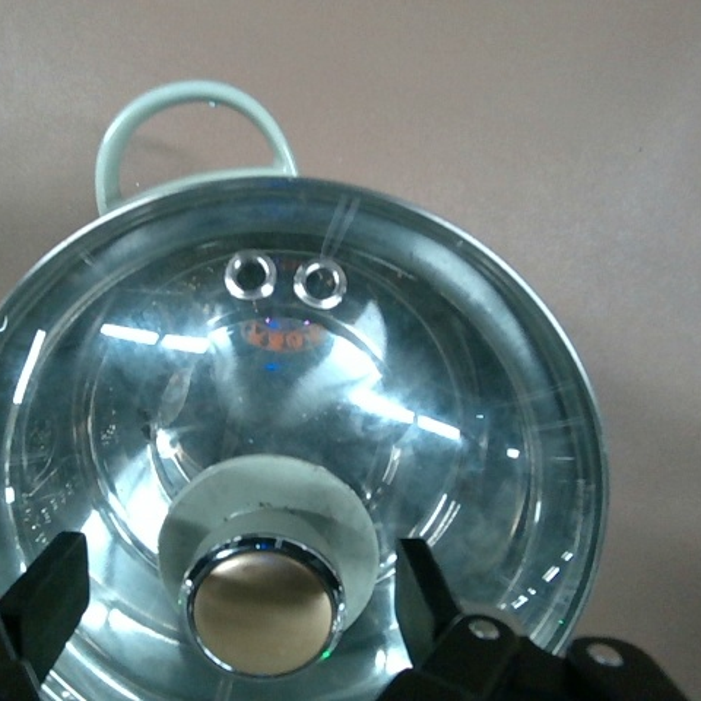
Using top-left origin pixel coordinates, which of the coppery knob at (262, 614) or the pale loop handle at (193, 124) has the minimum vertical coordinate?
The pale loop handle
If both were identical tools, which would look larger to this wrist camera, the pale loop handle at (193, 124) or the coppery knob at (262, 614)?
The coppery knob
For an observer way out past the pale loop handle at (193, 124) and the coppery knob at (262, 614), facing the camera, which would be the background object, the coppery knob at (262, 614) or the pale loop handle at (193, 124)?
The coppery knob
